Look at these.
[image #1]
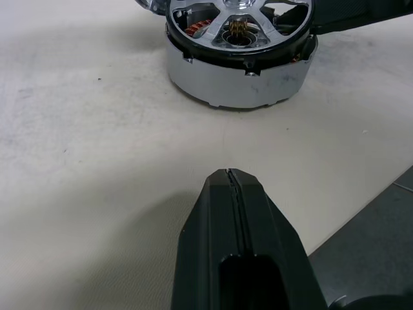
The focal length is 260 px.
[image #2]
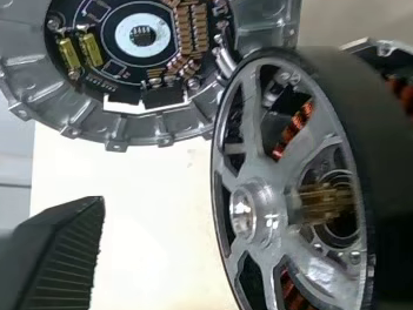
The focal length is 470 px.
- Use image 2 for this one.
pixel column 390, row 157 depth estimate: 9.1 centimeters
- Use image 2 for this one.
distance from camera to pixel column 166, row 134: 16.8 centimeters
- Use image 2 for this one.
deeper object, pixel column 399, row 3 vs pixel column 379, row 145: pixel column 399, row 3
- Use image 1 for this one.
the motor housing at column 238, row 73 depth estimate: 13.2 centimeters
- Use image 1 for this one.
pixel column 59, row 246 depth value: 9.8 centimeters
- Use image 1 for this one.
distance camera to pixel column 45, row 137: 13.3 centimeters
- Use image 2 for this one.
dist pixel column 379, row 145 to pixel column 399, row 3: 8.9 centimeters
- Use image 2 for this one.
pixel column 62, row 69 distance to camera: 14.2 centimeters
